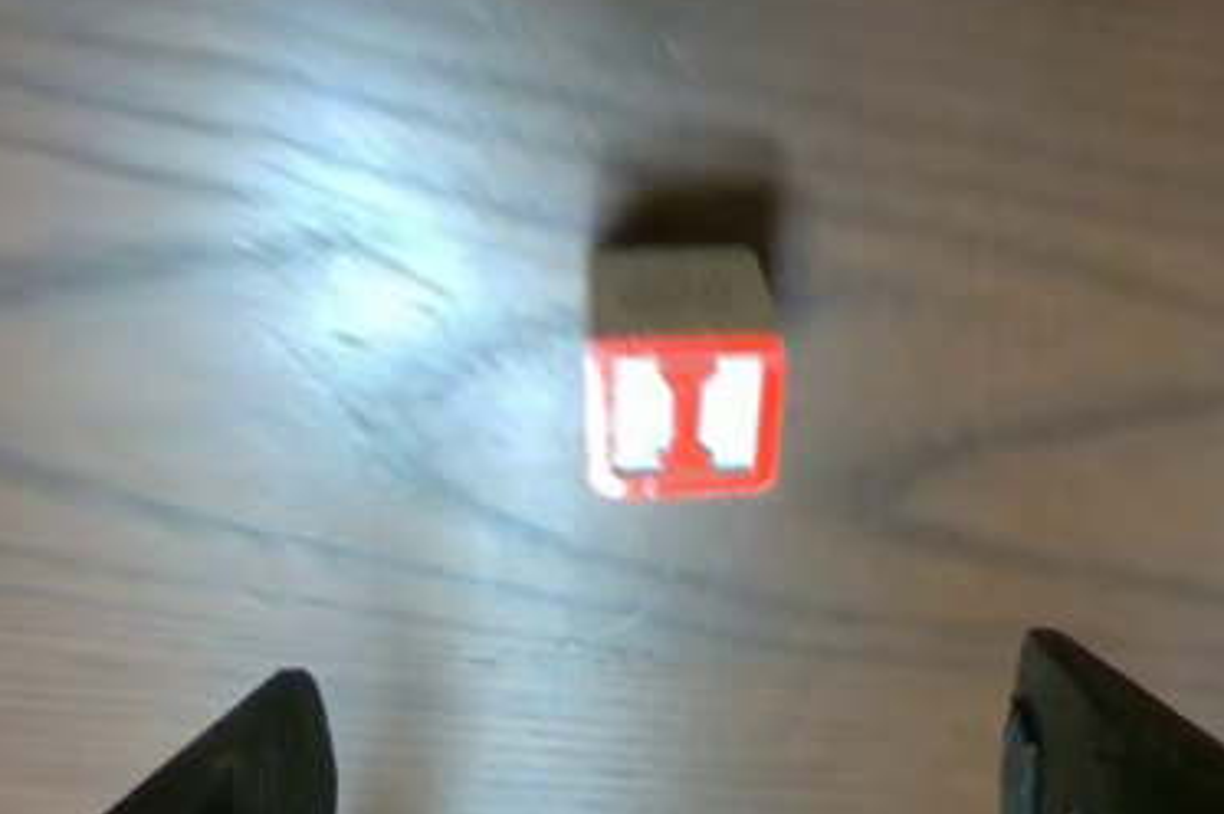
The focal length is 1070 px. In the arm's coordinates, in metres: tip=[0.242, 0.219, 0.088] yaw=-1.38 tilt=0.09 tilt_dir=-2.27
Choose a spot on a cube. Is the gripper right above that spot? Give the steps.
Cube: at (687, 346)
Going straight down, the gripper lands at: (618, 366)
Gap right in the picture ≈ 0.011 m
Gap up in the picture ≈ 0.002 m
Picture right, in the arm's axes = (cos(yaw), sin(yaw)) = (cos(-1.38), sin(-1.38)) = (0.190, -0.982)
Picture up, in the arm's axes = (-sin(yaw), cos(yaw)) = (0.982, 0.190)
Move = gap right × picture right + gap up × picture up = 0.011 × (0.190, -0.982) + 0.002 × (0.982, 0.190) = (0.004, -0.010) m
New position = tip + move = (0.242, 0.219) + (0.004, -0.010) = (0.246, 0.209) m
Length of the move = √(0.004² + (-0.010)²) = 0.011 m
Lined up (within 0.02 m)? 0.011 < 0.02, so yes
